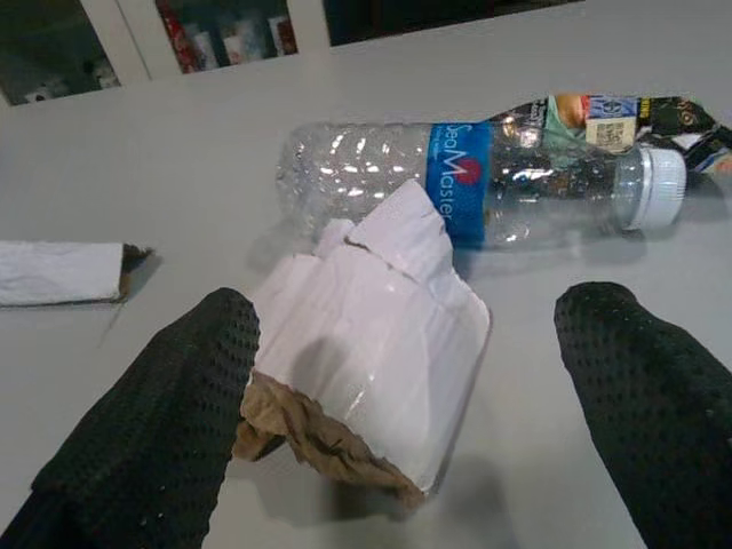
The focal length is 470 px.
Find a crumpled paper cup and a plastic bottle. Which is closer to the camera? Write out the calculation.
Crumpled paper cup: at (366, 344), depth ≈ 13.8 cm
Plastic bottle: at (480, 189), depth ≈ 17.7 cm
Depths: 13.8 < 17.7
Closer to the camera: crumpled paper cup
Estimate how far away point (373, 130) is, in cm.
19.8
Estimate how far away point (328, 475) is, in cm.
12.5
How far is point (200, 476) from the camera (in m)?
0.070
